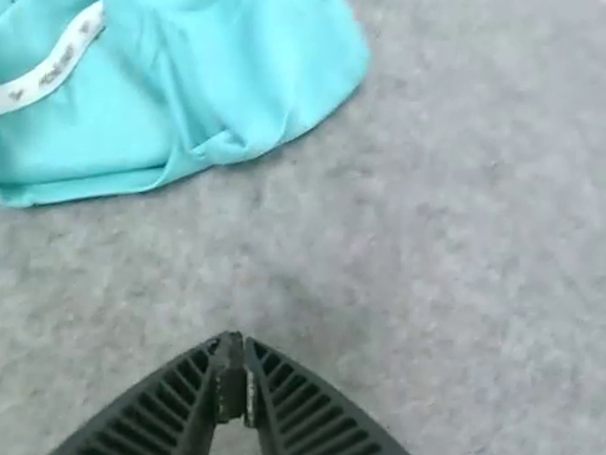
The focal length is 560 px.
Input: Need depth of the point at (482, 331) from the camera. (Unit: inches) Answer in JSON.
Output: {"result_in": 11.3}
Input: Along the viewing direction, how far away is the point at (102, 99) (inches)? Answer in JSON.
Output: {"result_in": 8.9}
Input: Using depth, how far is the point at (482, 331) from the point at (36, 141) (inches)? Answer in JSON.
Output: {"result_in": 8.7}
Input: Please tell me the depth of the point at (172, 351) as seen from the camera. (Unit: inches) Answer in JSON.
Output: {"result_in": 8.3}
Input: what is distance of the point at (71, 370) to the camera
(Unit: inches) Answer in JSON.
Output: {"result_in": 7.6}
Input: Distance from the point at (283, 345) to the point at (132, 352) (inches)? Answer in JSON.
Output: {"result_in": 2.5}
Input: Is the point at (36, 141) more distant from the camera than 5in? Answer in JSON.
Output: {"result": true}
